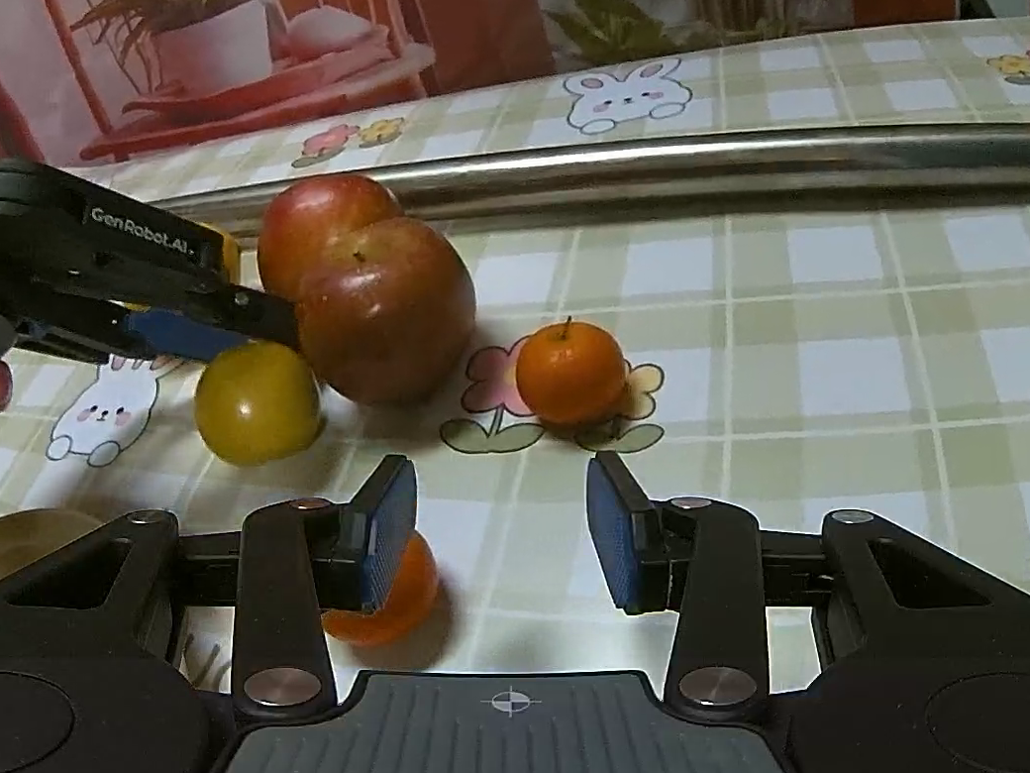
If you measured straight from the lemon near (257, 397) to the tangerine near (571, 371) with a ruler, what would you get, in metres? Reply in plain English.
The distance separating the lemon near (257, 397) and the tangerine near (571, 371) is roughly 0.110 metres.
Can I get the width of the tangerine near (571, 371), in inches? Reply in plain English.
The breadth of the tangerine near (571, 371) is about 1.4 inches.
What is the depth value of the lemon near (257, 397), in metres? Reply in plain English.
The camera is separated from the lemon near (257, 397) by 0.247 metres.
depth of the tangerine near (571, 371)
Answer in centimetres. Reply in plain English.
In camera coordinates, the tangerine near (571, 371) has a depth of 22.8 centimetres.
